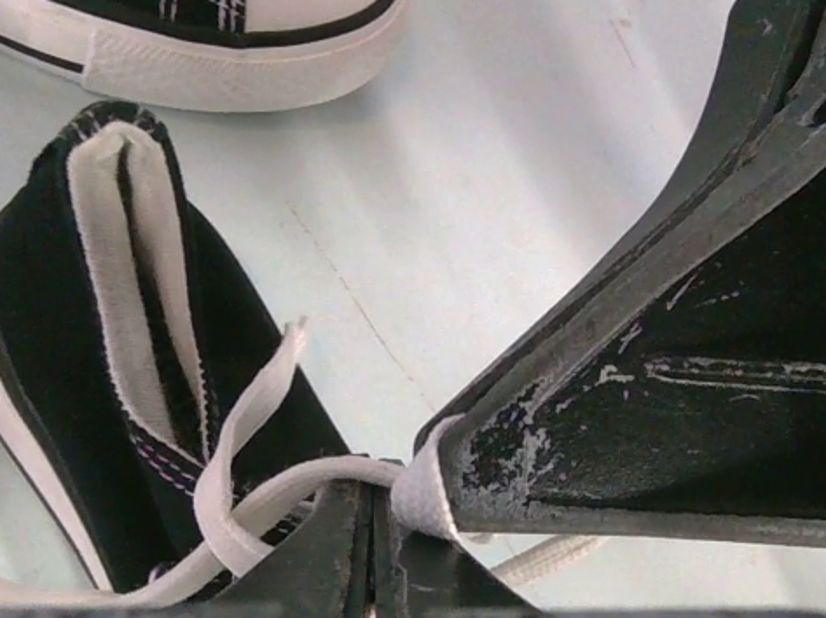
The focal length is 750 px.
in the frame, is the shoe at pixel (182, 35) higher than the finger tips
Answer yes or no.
yes
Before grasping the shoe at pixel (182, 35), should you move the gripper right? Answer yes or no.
no
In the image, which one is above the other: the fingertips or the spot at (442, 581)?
the fingertips
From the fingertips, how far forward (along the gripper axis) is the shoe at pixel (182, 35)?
10.9 cm
